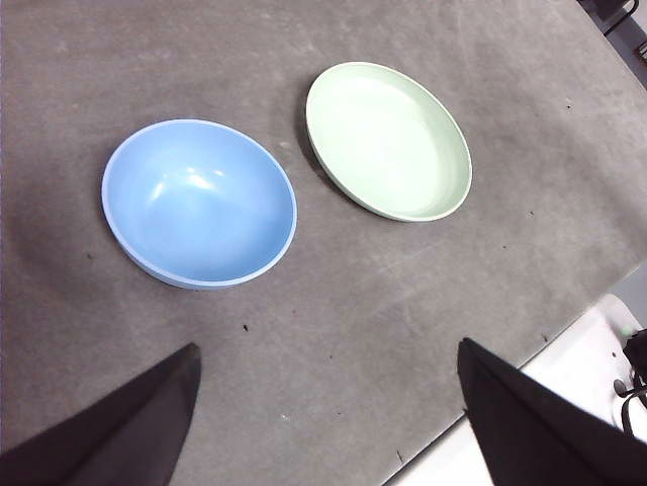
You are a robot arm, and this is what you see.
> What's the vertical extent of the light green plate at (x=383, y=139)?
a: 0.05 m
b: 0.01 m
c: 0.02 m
c
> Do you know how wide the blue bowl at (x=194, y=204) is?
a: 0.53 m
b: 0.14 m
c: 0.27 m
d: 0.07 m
b
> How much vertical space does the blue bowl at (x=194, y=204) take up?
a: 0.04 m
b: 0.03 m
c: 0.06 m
c
